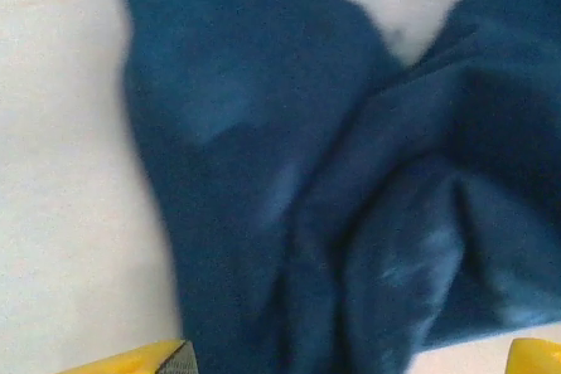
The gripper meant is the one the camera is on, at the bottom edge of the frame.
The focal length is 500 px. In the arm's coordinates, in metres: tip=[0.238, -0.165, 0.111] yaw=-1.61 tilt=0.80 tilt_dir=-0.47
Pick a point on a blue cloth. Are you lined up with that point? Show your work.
Blue cloth: pixel (368, 212)
Going straight down, the gripper lands at: (255, 342)
Gap right in the image ≈ 0.034 m
Gap up in the image ≈ 0.044 m
Image right, in the arm's axes = (cos(yaw), sin(yaw)) = (cos(-1.61), sin(-1.61)) = (-0.039, -0.999)
Image up, in the arm's axes = (-sin(yaw), cos(yaw)) = (0.999, -0.039)
Move = gap right × image right + gap up × image up = 0.034 × (-0.039, -0.999) + 0.044 × (0.999, -0.039) = (0.043, -0.036) m
Goal = tip + move = (0.238, -0.165) + (0.043, -0.036) = (0.281, -0.201) m
Distance to move = √(0.043² + (-0.036)²) = 0.056 m
Lined up (within 0.02 m)? 0.056 ≥ 0.02, so no
